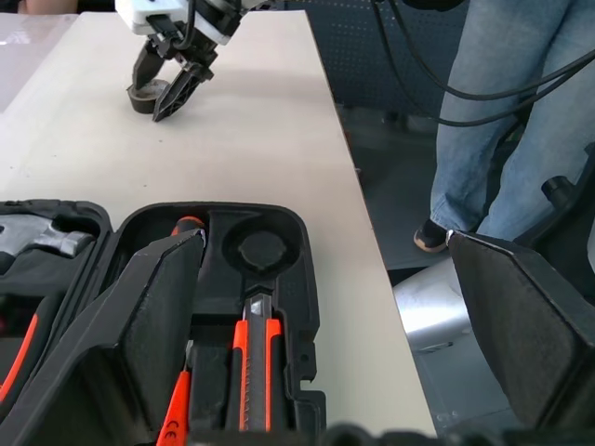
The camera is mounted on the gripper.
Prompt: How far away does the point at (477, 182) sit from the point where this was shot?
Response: Maybe 102.8 cm.

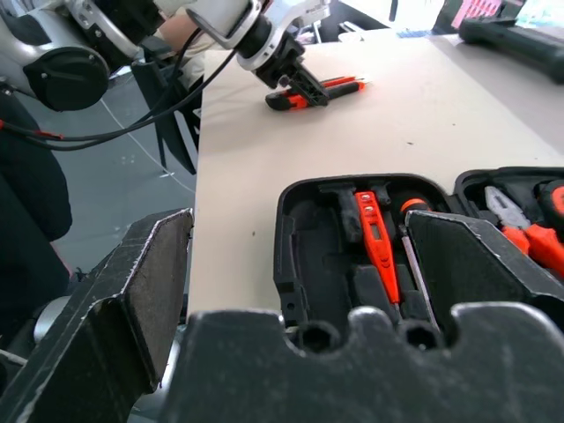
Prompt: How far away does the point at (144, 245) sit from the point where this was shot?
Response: Maybe 6.8 cm.

